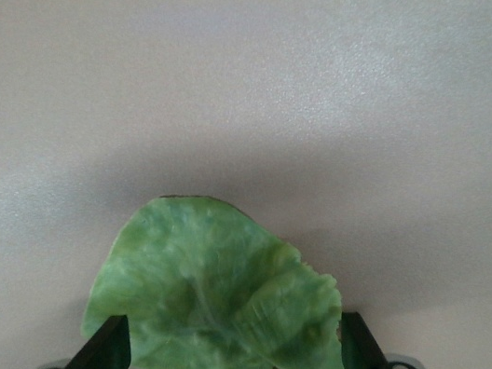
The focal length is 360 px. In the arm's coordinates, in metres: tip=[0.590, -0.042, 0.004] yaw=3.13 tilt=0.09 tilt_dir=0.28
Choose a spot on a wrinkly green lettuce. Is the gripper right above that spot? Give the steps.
Wrinkly green lettuce: at (212, 308)
Where the gripper would land: (236, 319)
Offset right in the image ≈ -0.011 m
Offset up in the image ≈ 0.006 m
Image right, in the arm's axes = (cos(yaw), sin(yaw)) = (cos(3.13), sin(3.13)) = (-1.000, 0.012)
Image up, in the arm's axes = (-sin(yaw), cos(yaw)) = (-0.012, -1.000)
Move = offset right × image right + offset up × image up = -0.011 × (-1.000, 0.012) + 0.006 × (-0.012, -1.000) = (0.011, -0.006) m
New position = tip + move = (0.590, -0.042) + (0.011, -0.006) = (0.601, -0.048) m
Length of the move = √(0.011² + (-0.006)²) = 0.013 m
Lined up (within 0.02 m)? 0.013 < 0.02, so yes
